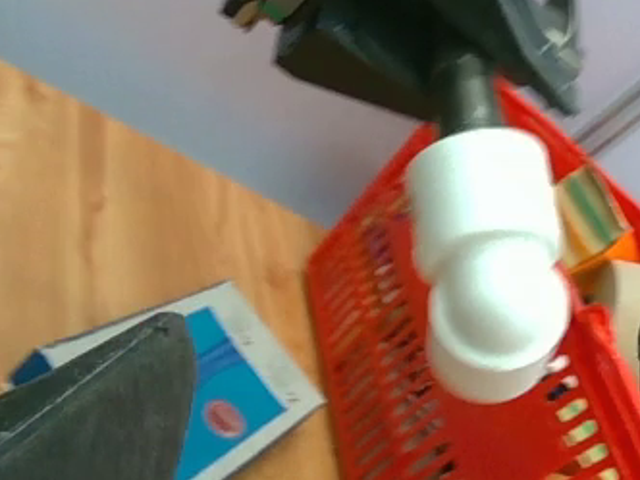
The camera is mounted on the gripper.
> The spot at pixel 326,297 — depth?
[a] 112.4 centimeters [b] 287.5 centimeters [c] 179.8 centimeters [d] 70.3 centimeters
d
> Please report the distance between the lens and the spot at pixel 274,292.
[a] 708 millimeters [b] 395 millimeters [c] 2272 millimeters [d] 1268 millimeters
a
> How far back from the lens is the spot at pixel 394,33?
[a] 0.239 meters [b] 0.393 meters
a
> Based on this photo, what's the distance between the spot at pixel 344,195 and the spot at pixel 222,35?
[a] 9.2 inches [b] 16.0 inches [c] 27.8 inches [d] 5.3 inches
a
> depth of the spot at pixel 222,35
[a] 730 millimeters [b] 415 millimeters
a
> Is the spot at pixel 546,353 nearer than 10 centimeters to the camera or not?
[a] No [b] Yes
a
